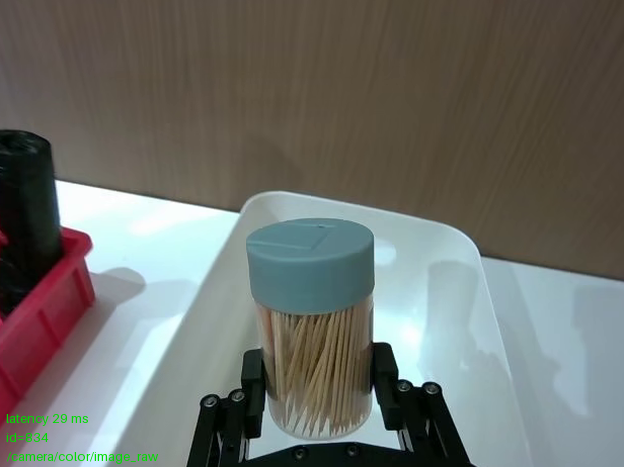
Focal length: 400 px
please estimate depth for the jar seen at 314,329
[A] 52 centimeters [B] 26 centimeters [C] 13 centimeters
C
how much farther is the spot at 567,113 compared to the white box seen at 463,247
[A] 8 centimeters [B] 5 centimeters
B
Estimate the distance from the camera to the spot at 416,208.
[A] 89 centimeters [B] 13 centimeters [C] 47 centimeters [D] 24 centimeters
C
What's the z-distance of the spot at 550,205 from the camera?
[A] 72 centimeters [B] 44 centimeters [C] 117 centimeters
B
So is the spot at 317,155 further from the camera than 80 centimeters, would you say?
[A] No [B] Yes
A
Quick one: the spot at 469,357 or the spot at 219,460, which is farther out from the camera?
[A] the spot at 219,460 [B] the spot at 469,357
B
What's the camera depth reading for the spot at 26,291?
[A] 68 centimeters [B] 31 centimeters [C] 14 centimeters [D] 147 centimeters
B
